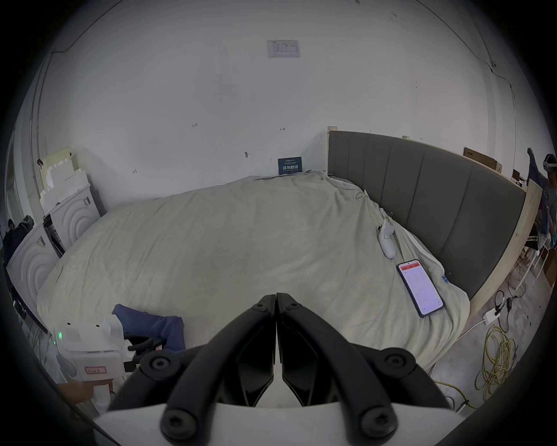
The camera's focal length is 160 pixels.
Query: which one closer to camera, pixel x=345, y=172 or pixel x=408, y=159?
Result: pixel x=408, y=159
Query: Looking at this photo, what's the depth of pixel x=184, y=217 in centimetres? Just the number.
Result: 69.4
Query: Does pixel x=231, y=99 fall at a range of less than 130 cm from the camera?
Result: Yep.
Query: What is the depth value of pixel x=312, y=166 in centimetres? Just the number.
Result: 120.9
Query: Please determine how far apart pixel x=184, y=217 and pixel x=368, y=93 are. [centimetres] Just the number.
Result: 155.0
